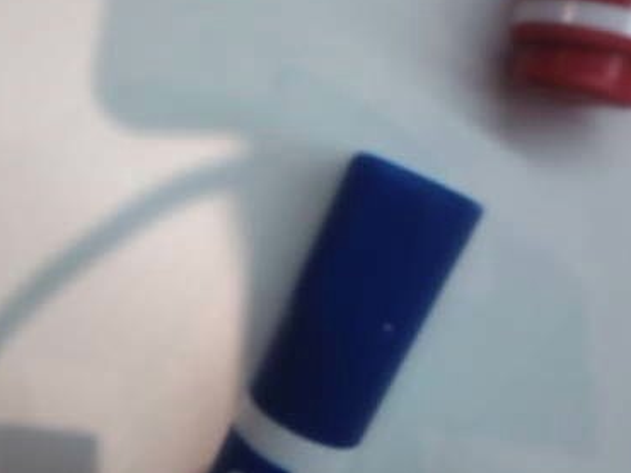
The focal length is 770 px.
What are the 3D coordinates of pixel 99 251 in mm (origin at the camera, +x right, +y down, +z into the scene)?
(-28, 2, 99)

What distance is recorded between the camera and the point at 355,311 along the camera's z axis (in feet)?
0.28

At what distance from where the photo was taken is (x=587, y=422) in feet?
0.32

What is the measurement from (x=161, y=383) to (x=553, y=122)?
57 millimetres

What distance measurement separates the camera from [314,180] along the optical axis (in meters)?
0.10

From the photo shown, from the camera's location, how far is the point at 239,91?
0.10 metres

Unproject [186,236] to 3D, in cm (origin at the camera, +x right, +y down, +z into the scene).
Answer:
(-1.6, 0.0, 9.8)

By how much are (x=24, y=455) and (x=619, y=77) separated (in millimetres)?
87

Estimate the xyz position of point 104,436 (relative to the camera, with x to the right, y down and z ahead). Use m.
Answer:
(-0.029, 0.027, 0.102)

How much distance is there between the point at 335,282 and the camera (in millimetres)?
84

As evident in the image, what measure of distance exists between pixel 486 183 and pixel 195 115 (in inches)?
1.41

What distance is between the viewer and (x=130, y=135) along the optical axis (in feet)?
0.32

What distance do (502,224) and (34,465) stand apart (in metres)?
0.07

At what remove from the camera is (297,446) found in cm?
8.6

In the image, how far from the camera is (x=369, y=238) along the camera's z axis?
8.3 cm

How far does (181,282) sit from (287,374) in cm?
2.1

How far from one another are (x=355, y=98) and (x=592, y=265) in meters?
0.03

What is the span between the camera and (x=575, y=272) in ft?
0.31
